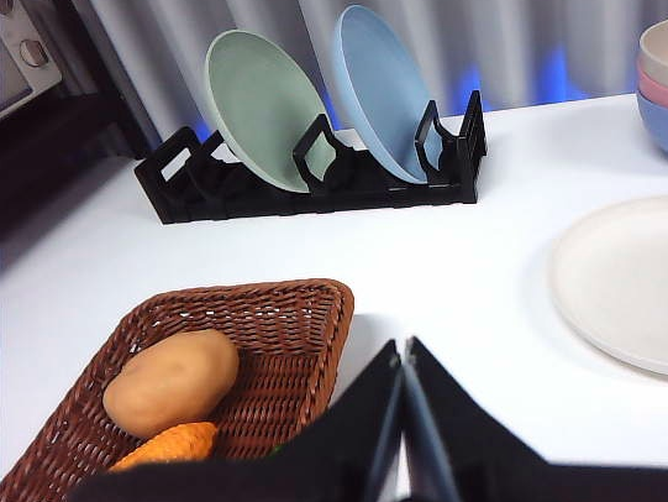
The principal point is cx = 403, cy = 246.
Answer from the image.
how far is the potato from the camera along each axis (x right, y down, z forward)? give three numbers in inches. (-6.1, 3.6, 14.9)
